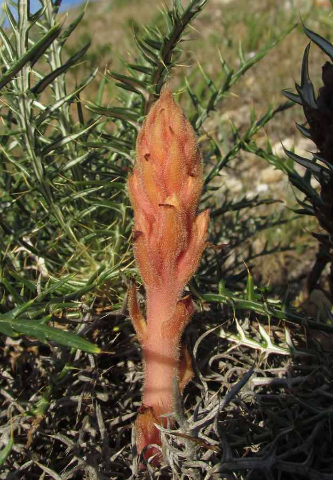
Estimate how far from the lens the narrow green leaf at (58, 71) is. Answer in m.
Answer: Around 0.321 m.
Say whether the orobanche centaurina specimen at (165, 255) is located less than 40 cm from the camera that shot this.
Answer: yes
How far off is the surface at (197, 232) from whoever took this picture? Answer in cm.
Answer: Estimated at 29.6 cm.
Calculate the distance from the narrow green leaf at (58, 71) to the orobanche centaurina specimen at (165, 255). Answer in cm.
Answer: Around 11.2 cm, point to point.
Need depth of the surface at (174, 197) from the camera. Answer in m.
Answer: 0.287 m or so.
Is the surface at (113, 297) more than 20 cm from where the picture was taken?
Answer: yes
